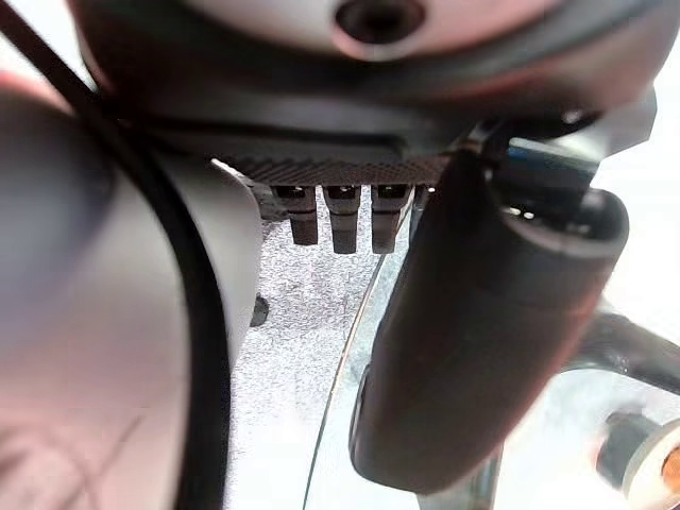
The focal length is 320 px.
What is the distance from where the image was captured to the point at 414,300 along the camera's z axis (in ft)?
0.217

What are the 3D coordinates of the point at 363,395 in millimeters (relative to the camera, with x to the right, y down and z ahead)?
(2, 35, 88)

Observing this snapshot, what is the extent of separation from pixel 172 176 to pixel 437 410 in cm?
7.3

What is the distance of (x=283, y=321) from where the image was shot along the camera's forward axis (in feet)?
2.283

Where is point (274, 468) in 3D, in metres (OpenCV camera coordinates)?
(-0.198, 0.482, 0.776)

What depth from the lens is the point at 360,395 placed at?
9.2 centimetres

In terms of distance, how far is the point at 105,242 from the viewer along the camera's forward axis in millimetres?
62

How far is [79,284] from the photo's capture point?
0.191ft

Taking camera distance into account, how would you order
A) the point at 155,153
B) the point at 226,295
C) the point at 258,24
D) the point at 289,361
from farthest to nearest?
the point at 289,361
the point at 226,295
the point at 155,153
the point at 258,24

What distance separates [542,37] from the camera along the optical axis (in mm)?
44

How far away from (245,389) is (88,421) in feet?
2.382

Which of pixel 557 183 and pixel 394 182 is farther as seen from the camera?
pixel 394 182

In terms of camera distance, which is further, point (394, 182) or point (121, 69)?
point (394, 182)

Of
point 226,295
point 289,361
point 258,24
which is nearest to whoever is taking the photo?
point 258,24

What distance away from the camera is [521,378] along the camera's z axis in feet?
0.199

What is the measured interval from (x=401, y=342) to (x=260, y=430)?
0.798 m

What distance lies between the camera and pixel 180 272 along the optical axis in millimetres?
73

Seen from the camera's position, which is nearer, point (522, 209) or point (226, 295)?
point (522, 209)

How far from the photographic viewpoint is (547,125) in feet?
0.179

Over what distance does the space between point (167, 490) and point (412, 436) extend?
0.173 ft

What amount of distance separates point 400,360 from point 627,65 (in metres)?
0.063

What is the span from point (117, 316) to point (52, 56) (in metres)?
0.051

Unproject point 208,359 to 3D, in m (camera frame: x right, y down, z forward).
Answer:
(-0.035, 0.022, 0.077)
